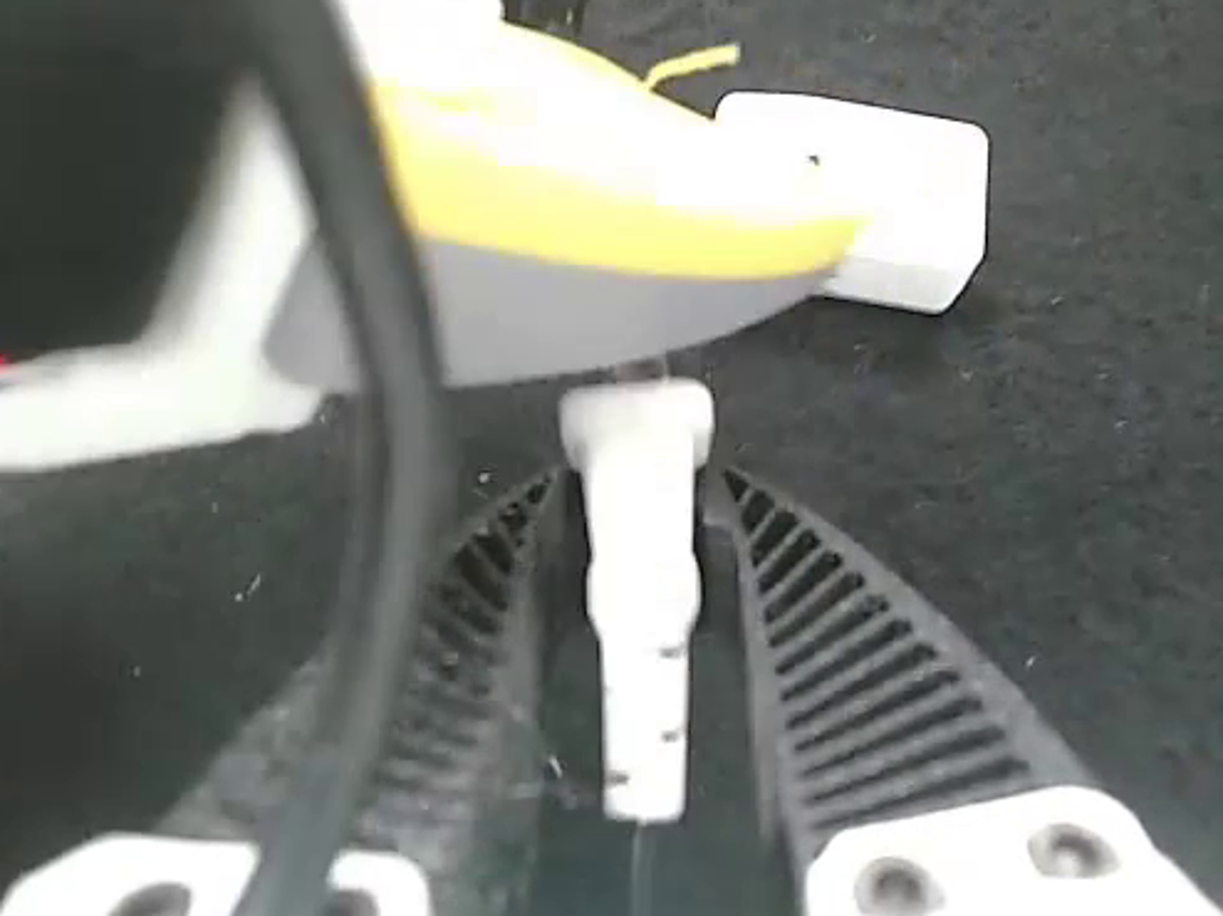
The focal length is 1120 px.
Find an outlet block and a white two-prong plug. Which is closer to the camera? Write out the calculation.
Outlet block: at (897, 206), depth ≈ 19.3 cm
White two-prong plug: at (637, 612), depth ≈ 11.5 cm
Compare the depths: 11.5 < 19.3
Closer: white two-prong plug
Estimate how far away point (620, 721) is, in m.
0.114
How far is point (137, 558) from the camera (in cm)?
17.8
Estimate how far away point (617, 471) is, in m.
0.119
